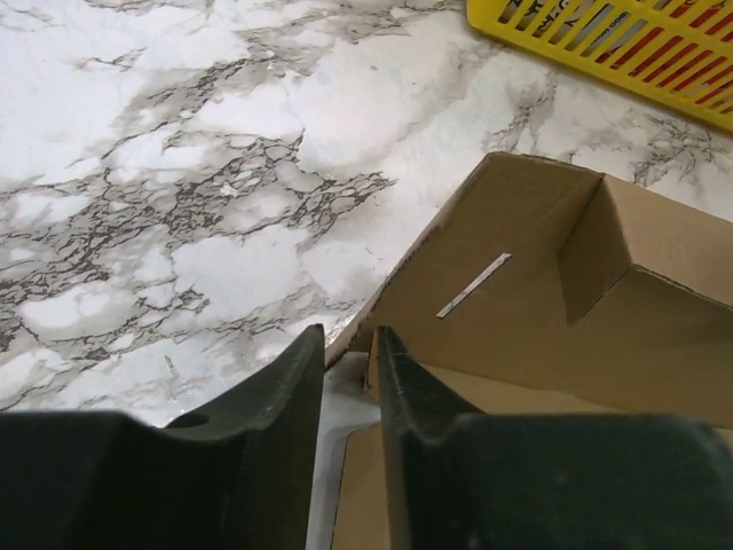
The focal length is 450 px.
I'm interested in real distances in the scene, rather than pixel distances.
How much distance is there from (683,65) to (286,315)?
0.344 meters

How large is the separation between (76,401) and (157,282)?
0.055 m

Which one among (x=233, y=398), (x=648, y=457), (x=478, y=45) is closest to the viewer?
(x=648, y=457)

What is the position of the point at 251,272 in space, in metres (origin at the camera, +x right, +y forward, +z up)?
(-0.055, 0.210, 0.004)

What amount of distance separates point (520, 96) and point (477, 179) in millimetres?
239

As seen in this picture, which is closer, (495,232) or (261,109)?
(495,232)

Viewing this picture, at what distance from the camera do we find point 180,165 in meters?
0.216

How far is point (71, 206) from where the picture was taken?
19.2 cm

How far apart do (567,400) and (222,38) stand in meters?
0.273

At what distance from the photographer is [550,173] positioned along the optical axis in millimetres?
119

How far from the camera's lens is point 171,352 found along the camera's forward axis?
187 millimetres

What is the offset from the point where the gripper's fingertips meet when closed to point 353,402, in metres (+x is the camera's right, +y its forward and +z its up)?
(-0.001, 0.057, -0.037)

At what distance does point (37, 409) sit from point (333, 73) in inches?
8.86

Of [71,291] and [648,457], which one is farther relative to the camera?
[71,291]

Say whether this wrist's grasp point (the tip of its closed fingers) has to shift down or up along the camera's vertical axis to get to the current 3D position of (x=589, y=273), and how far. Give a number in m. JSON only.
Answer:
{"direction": "up", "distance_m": 0.021}

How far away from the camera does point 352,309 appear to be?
8.71 inches

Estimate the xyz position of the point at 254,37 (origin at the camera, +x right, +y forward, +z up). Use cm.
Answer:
(-6.6, 25.7, 14.0)

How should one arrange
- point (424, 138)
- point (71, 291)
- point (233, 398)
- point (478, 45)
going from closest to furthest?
point (233, 398) → point (71, 291) → point (424, 138) → point (478, 45)

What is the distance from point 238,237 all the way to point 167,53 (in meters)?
0.110

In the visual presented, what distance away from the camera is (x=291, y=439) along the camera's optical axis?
0.309 ft

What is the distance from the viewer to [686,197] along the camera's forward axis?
351mm

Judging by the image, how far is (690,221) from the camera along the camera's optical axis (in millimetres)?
123

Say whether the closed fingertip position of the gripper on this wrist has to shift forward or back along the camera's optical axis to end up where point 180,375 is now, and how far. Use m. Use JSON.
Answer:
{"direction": "forward", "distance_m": 0.036}

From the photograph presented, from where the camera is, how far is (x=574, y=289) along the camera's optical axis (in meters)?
0.130

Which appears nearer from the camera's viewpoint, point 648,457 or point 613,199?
point 648,457

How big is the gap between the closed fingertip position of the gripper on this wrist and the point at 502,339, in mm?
77

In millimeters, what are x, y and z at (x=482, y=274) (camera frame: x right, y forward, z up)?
(39, 157, 2)
